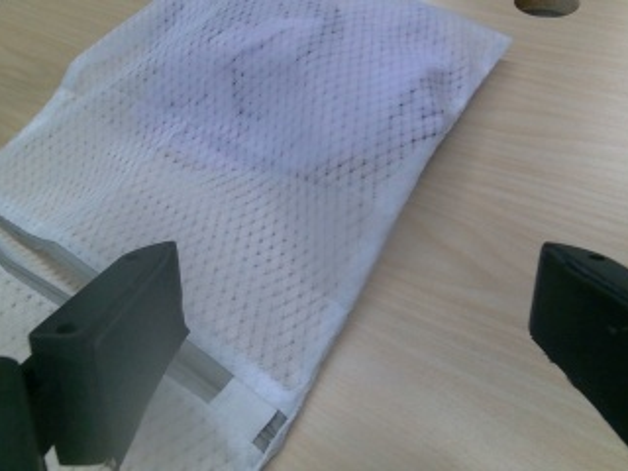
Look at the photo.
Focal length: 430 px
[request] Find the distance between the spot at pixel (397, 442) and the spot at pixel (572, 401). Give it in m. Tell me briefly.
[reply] approx 0.071 meters
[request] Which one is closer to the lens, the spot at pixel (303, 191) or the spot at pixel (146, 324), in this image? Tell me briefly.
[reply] The spot at pixel (146, 324) is in front.
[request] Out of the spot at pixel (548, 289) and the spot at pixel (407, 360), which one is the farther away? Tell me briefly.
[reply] The spot at pixel (407, 360) is more distant.
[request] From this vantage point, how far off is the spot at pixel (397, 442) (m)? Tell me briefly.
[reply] I'd say 0.166 meters.
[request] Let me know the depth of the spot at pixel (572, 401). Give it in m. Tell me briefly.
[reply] Estimated at 0.167 meters.
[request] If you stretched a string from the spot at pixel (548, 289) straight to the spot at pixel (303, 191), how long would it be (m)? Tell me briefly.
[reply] I'd say 0.155 meters.
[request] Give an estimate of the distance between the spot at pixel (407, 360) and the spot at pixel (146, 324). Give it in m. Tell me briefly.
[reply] approx 0.131 meters
